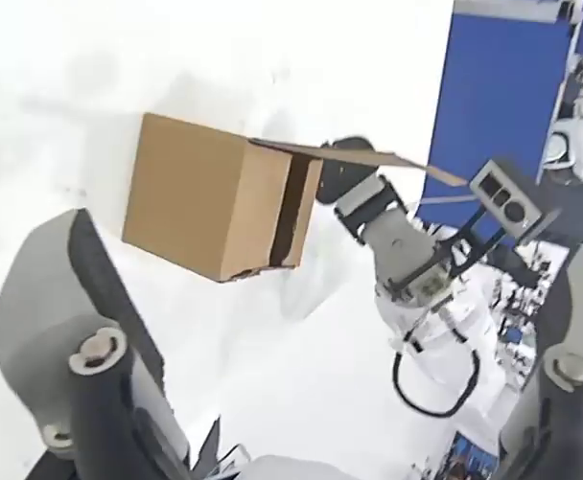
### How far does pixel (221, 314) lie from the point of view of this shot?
0.403 m

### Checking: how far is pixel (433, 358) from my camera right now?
0.406 m

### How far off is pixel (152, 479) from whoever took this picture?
0.066 m

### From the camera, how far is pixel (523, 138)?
1.145 m

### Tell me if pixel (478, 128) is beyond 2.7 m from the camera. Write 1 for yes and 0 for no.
0

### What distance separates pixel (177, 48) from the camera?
0.284 m

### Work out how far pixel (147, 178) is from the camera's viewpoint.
0.282 m

